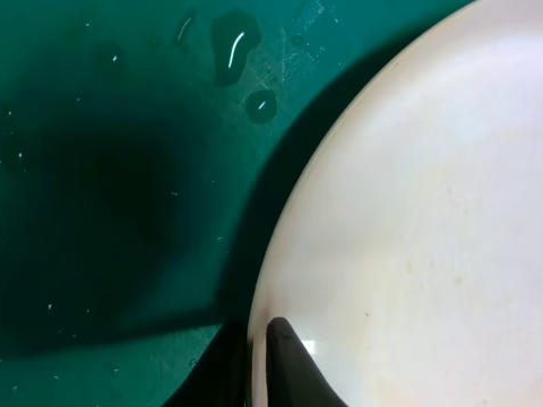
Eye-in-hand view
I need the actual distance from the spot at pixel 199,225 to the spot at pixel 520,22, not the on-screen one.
~0.11 metres
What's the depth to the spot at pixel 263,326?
~0.10 metres
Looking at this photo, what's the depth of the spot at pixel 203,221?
~0.10 metres
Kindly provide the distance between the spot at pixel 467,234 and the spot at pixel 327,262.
~0.05 metres
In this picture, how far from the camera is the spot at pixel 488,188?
~0.12 metres
